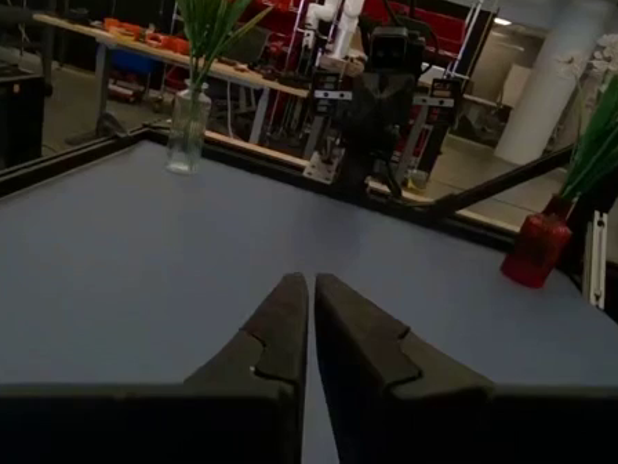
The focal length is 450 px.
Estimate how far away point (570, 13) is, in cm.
434.1
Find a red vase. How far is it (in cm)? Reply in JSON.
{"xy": [537, 247], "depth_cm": 59.8}
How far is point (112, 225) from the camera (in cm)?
47.2
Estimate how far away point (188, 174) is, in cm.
66.7
